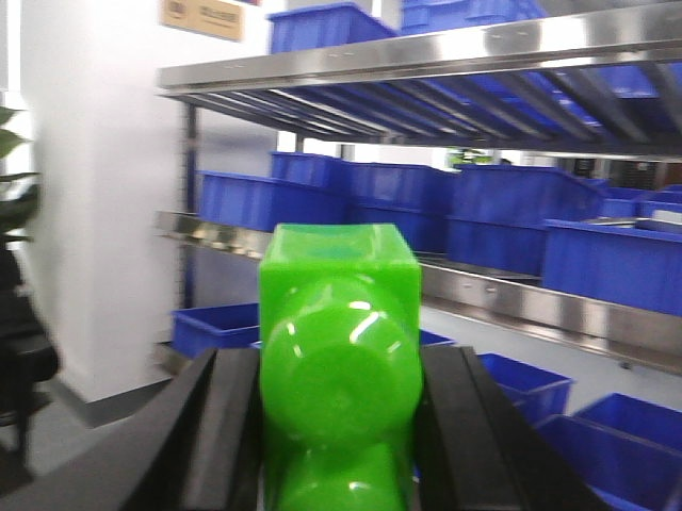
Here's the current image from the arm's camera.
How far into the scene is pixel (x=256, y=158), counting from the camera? around 250 centimetres
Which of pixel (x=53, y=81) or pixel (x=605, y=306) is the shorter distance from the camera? pixel (x=605, y=306)
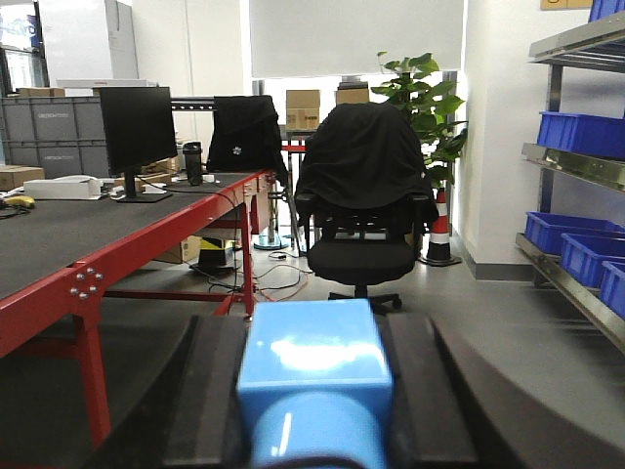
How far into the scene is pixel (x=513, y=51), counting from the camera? around 258 centimetres
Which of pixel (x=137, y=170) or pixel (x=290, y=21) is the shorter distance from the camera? pixel (x=137, y=170)
